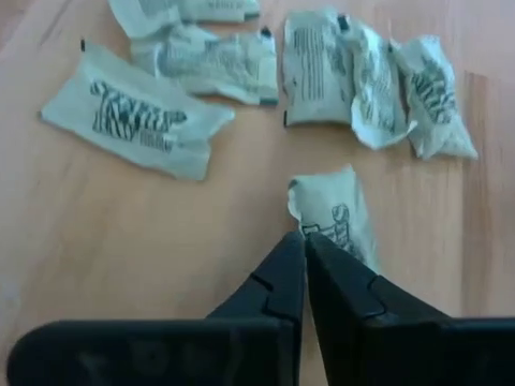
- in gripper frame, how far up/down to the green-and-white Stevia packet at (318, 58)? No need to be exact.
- up 6 cm
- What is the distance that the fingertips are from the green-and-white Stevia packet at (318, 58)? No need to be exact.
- 7 cm
